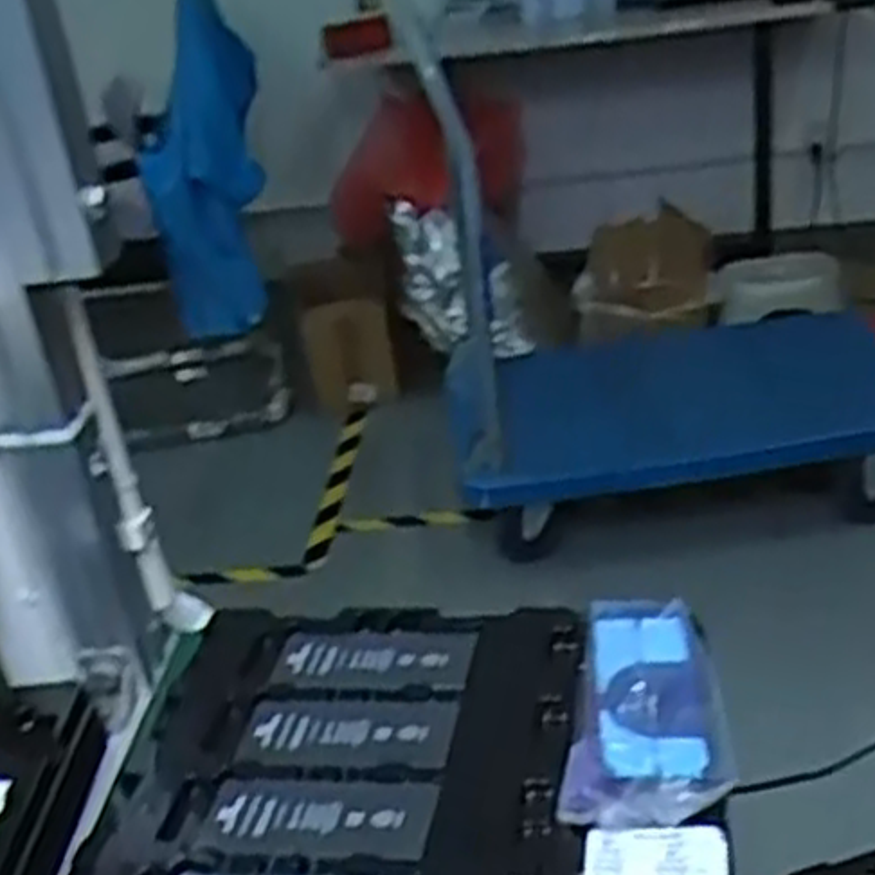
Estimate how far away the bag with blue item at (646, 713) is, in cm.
60.2
